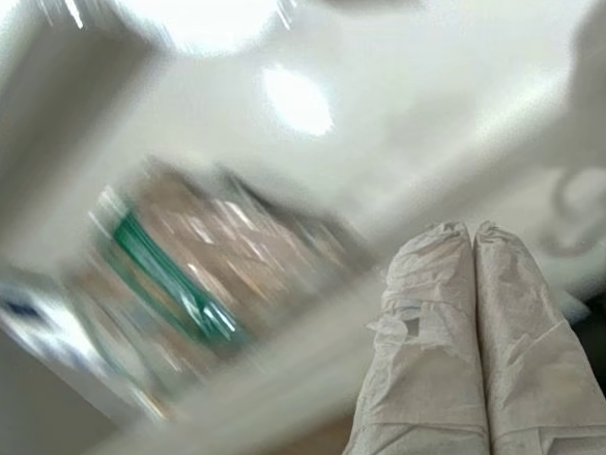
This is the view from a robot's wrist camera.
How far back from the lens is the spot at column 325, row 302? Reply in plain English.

607 mm, roughly.

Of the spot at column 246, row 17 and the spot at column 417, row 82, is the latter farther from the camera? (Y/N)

Y.

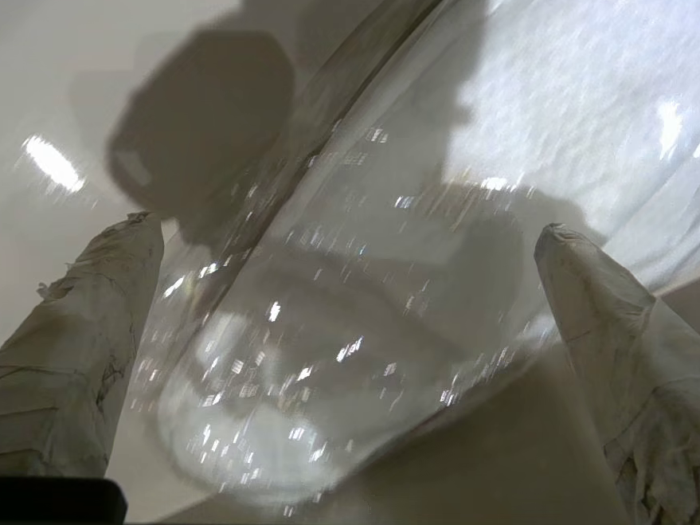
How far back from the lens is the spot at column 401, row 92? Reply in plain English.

140 mm, roughly.

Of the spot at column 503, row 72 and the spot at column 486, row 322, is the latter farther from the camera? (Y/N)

Y.

